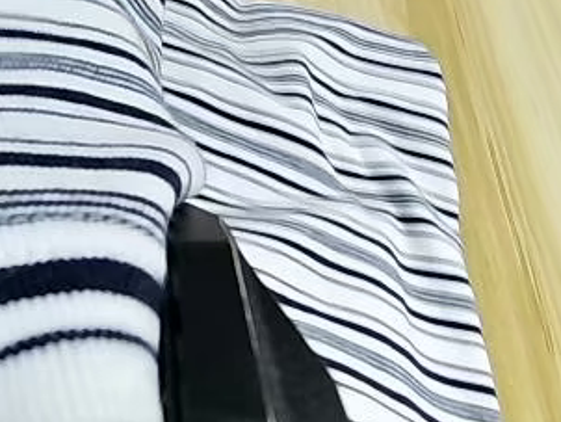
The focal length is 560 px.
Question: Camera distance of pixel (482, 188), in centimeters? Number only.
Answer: 29.2

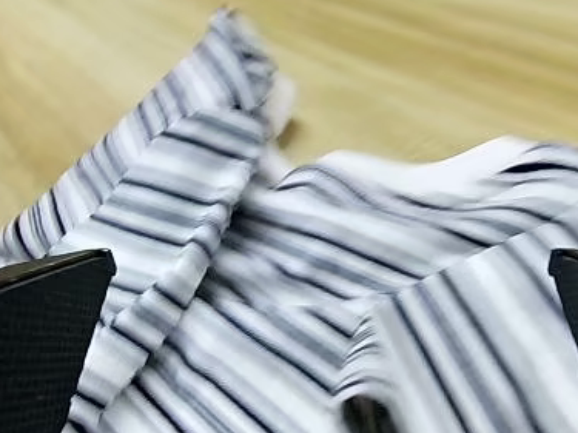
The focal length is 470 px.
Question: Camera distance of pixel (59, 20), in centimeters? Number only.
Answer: 43.5

